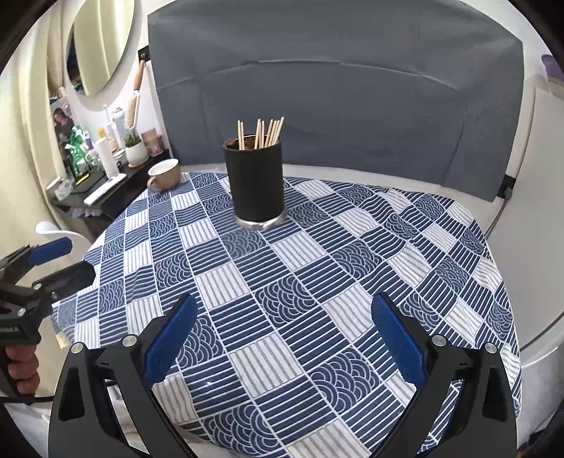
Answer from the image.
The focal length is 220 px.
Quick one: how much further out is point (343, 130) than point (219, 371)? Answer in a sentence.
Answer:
Point (343, 130) is 28 centimetres farther back.
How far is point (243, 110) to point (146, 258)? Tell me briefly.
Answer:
Looks like 46 centimetres.
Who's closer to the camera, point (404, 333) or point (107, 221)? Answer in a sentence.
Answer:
Point (404, 333) is the nearer one.
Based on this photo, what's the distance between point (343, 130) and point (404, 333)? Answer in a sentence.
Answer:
My estimate is 56 centimetres.
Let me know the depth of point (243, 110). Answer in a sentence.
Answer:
Its depth is about 54 centimetres.
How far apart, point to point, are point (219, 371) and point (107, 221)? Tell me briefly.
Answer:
~55 centimetres
